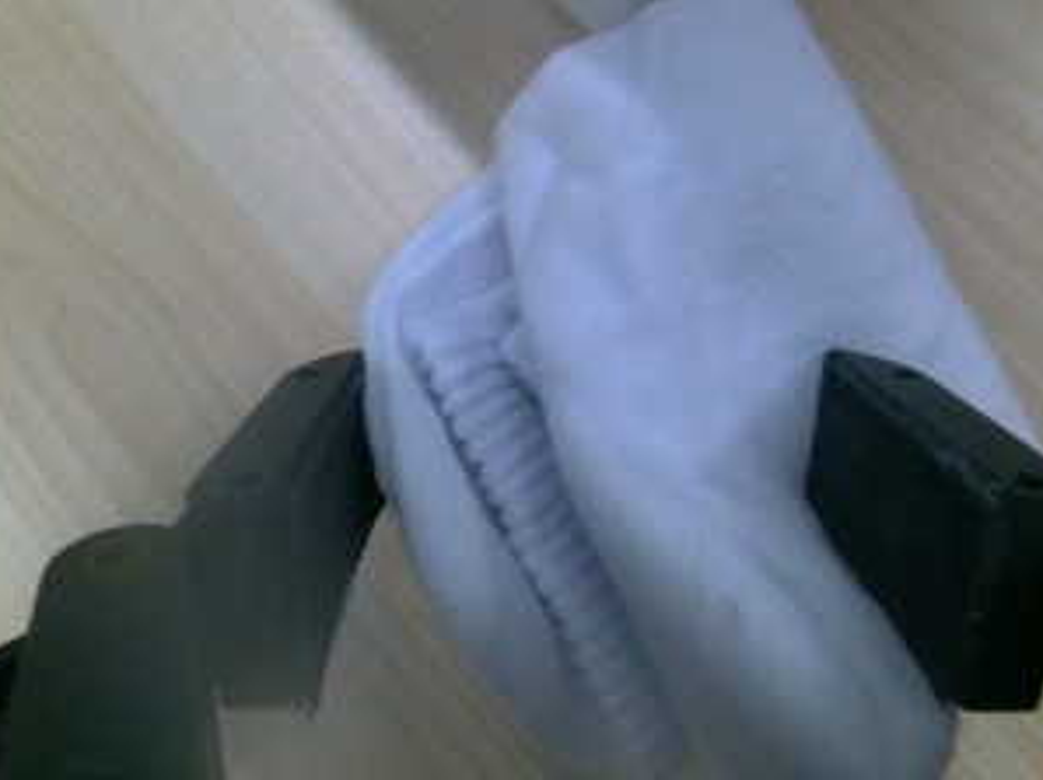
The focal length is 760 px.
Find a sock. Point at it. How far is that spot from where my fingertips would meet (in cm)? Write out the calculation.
Where the fingertips would meet: at (587, 404), depth: about 11.2 cm
Sock: at (659, 379), depth: about 9.2 cm
Forward = object depth - fingertip depth = 9.2 - 11.2 = -2.0 cm
Right of the fingertips: about 0.7 cm
Down from the fingertips: about -0.4 cm
Total distance = sqrt(forward^2 + right^2 + down^2) = sqrt((-2.0)^2 + 0.7^2 + (-0.4)^2) = 2.2 cm
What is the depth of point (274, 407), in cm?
8.4
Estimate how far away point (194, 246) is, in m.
0.129
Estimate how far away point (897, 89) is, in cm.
13.8
